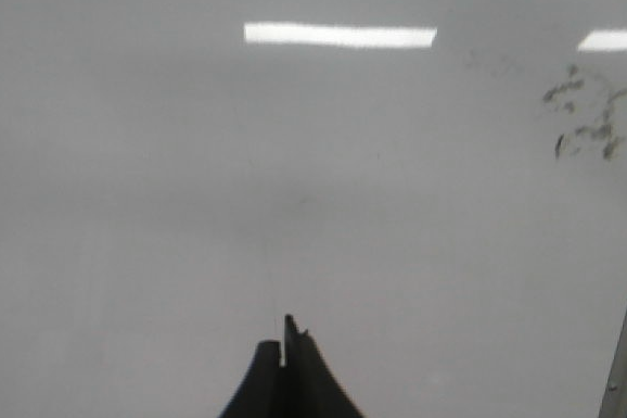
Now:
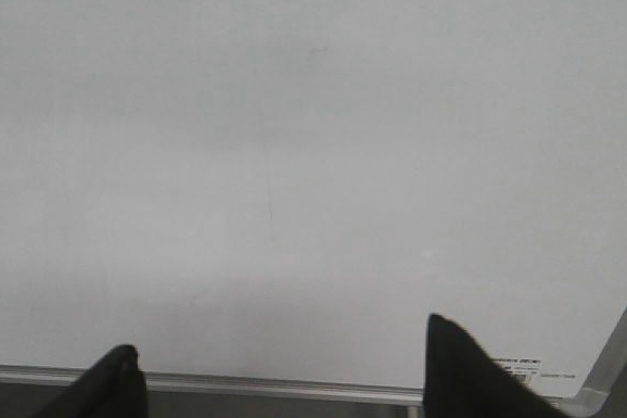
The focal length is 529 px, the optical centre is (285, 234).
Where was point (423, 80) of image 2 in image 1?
[392, 211]
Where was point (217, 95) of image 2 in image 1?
[230, 228]
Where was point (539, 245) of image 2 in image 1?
[511, 346]
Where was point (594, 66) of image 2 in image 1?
[525, 196]
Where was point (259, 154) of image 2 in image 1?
[265, 274]
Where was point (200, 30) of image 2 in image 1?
[217, 181]
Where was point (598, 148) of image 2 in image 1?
[542, 260]
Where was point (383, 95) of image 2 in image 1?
[361, 223]
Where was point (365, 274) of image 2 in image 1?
[361, 378]
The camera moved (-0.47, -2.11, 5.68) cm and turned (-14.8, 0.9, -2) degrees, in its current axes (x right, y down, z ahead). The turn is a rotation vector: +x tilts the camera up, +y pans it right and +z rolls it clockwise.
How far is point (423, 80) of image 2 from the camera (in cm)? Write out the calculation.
Same point in image 1: (392, 211)
Lens distortion: small
Without the rotation = (392, 211) rotated by (14.8, -0.9, 2) degrees = (391, 74)
Parallax in x = 391 - 423 = -32 px
Pixels from centre = 391 - 285 = 106 px
Depth = (focal length * move right - pixels from centre * move ahead) / parallax = (529 * (-0.47) - 106 * 5.68) / (-32) = (-248.63 - 602.08) / (-32) = -850.71 / (-32) = 26.6 cm
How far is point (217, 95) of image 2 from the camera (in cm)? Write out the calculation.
Same point in image 1: (230, 228)
Lens distortion: small
Without the rotation = (230, 228) rotated by (14.8, -0.9, 2) degrees = (222, 85)
Parallax in y = 85 - 95 = -10 px
Pixels from centre = 85 - 234 = -149 px
Depth = (focal length * move down - pixels from centre * move ahead) / parallax = (529 * (-2.11) - (-149) * 5.68) / (-10) = (-1116.19 - (-846.32)) / (-10) = -269.87 / (-10) = 27.0 cm
